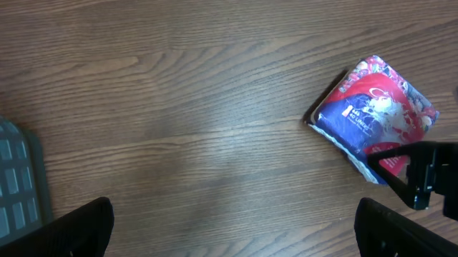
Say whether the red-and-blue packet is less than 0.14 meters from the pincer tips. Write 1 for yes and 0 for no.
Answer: 0
